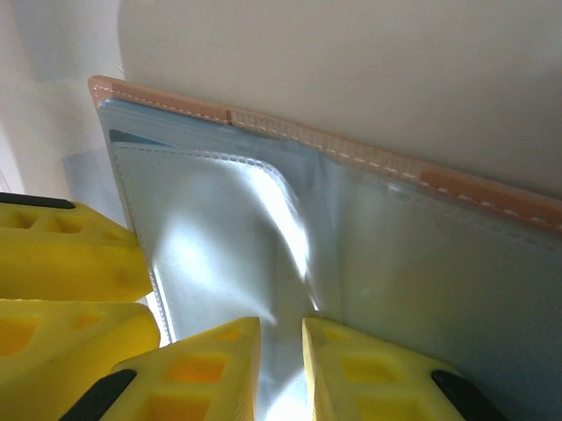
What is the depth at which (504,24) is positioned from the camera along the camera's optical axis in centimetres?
4.2

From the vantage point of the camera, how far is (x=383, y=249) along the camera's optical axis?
6.4 cm

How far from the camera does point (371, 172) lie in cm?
5.9

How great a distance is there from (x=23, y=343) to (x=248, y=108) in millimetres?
68

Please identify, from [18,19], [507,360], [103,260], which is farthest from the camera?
[18,19]

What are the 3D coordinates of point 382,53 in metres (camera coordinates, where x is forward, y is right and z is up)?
(0.052, 0.016, 0.024)

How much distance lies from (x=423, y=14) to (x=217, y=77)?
0.151 ft

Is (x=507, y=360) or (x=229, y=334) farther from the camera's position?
(x=229, y=334)

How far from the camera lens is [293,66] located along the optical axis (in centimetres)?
6.3

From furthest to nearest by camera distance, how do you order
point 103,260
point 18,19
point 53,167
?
point 53,167, point 18,19, point 103,260

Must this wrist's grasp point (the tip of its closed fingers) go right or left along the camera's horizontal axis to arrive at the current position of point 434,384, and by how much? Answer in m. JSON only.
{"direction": "right", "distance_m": 0.025}

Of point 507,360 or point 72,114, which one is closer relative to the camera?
point 507,360

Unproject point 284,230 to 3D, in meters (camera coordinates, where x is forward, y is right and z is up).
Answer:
(0.077, 0.001, -0.004)

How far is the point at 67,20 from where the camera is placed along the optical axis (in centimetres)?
11.3

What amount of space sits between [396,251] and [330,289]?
0.065ft

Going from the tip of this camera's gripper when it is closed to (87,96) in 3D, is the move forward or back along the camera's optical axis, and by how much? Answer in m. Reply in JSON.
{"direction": "forward", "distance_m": 0.033}

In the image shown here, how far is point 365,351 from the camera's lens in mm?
71

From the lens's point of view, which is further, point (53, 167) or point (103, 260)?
point (53, 167)

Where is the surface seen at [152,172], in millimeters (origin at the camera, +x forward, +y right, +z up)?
(95, -35, 11)

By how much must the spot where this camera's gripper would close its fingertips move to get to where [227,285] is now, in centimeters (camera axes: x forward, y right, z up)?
(0.4, -1.6, 1.2)

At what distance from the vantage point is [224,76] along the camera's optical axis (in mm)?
76

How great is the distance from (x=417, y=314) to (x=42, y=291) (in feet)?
0.341

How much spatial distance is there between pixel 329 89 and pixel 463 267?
3.7 centimetres

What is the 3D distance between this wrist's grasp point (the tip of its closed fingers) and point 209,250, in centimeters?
3.1

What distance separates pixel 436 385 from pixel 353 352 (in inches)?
0.67

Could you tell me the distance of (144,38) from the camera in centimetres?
9.0

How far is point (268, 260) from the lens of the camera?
8.4 cm
